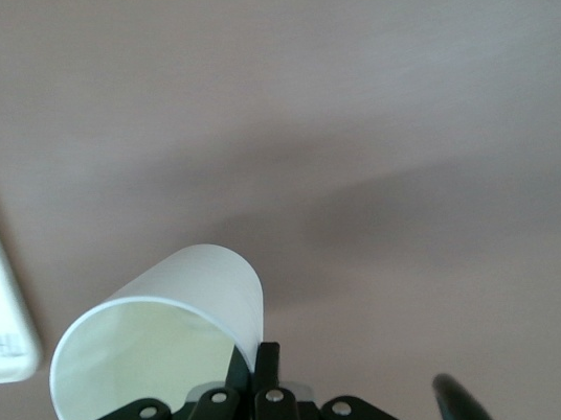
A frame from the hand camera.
Query: how far between the surface at <55, 344> and the cup at <155, 350>
Result: 22.8 cm
Query: is the cup at <155, 350> further away than 10 cm from cam
(yes/no)
Result: yes
Query: Which has more distance from the camera: the surface at <89, 344> or the surface at <468, 340>?
Result: the surface at <468, 340>
Query: Estimate the true distance between the surface at <468, 340> and the surface at <200, 101>.
Result: 26.3 cm
Query: Find the distance between the surface at <55, 344> and the camera.
Result: 36.7 cm
Query: Need depth of the surface at <200, 101> from the camera.
Result: 29.1 cm
Query: Find the depth of the surface at <391, 263>.
Result: 29.5 cm
